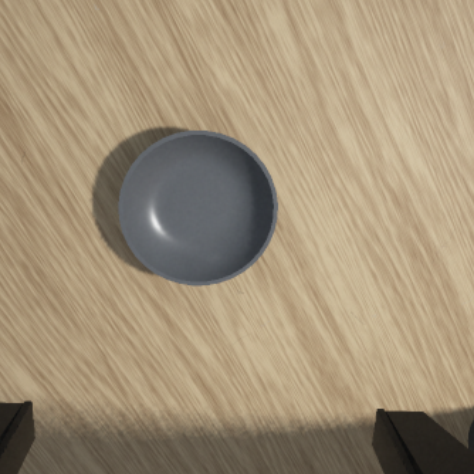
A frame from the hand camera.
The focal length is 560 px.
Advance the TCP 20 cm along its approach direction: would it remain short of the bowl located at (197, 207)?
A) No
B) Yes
B) Yes
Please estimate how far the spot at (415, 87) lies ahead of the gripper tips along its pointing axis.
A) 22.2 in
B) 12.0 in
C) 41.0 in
B) 12.0 in
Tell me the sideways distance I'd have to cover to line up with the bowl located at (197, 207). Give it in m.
left 0.011 m
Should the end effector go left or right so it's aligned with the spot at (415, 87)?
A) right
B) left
A) right
